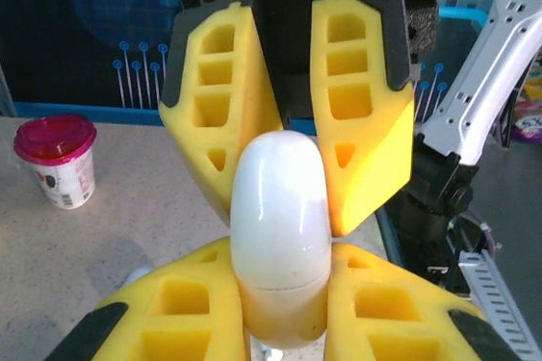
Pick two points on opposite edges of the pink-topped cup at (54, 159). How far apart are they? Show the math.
Physical size ≈ 12.0 cm
Endpoints: (54, 116), (54, 204)
Apparent size = 204 - 116 = 88 px
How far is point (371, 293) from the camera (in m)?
0.068
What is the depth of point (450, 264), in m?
0.467
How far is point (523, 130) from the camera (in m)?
0.727
